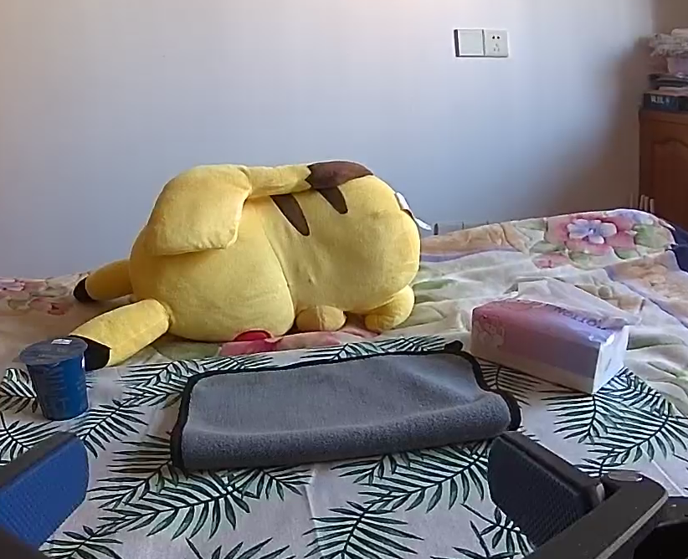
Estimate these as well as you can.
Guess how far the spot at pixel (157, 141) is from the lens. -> 1717 mm
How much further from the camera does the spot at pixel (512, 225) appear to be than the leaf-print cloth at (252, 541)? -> 762 mm
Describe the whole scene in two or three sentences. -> A large yellow plush toy with brown stripes lies on a bed with a floral cover, against a plain pale wall. In front of it, a leaf-print cloth holds a folded grey towel with a dark edge, a blue cup and a pink and white tissue pack. The open jaws of a gripper show at the bottom corners, and a piece of brown wooden furniture with things on top stands at the right edge.
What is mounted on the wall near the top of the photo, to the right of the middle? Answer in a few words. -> A switch and socket panel
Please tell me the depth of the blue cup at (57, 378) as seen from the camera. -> 539 mm
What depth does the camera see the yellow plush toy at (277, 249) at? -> 790 mm
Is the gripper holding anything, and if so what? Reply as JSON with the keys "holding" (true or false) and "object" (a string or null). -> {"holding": false, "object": null}
